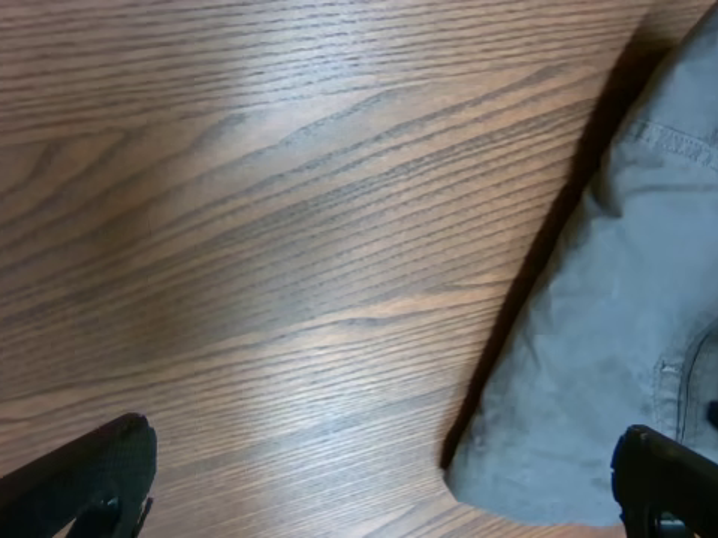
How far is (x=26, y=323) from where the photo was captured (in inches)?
10.11

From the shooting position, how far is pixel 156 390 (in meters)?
0.283

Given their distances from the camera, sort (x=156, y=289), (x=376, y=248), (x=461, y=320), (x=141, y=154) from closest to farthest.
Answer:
(x=141, y=154), (x=156, y=289), (x=376, y=248), (x=461, y=320)

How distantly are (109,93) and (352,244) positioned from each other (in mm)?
141

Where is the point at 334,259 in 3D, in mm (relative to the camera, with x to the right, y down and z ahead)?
(-14, -6, 284)

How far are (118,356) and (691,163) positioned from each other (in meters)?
0.350

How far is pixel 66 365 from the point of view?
10.54 inches

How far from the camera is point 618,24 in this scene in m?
0.281

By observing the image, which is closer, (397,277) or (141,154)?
(141,154)

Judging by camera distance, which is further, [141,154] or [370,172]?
[370,172]

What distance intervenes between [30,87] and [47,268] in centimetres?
8.6

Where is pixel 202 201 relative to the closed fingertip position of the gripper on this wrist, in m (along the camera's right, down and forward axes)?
(-0.086, -0.070, 0.164)

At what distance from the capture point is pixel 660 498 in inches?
3.06

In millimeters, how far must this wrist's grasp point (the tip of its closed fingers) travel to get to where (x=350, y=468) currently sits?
257

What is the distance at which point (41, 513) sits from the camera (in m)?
0.068

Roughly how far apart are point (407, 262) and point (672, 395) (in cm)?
22.6

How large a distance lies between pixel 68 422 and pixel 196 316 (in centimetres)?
9.2

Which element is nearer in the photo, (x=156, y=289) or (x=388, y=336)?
(x=156, y=289)

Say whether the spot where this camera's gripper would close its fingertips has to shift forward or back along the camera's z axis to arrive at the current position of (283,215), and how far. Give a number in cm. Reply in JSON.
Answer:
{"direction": "forward", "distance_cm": 17.5}

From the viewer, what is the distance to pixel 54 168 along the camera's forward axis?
0.785 feet

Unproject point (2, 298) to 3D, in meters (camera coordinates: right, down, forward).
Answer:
(-0.177, 0.015, 0.251)

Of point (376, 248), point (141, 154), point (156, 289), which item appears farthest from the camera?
point (376, 248)

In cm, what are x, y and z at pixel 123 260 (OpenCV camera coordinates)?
(-12.2, -0.4, 25.9)

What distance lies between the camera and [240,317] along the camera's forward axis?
0.282m

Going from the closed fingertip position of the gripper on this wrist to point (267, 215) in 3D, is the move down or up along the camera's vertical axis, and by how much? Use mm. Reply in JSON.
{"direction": "up", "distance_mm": 63}

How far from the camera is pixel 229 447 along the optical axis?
0.304 meters

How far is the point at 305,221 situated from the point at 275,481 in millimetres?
173
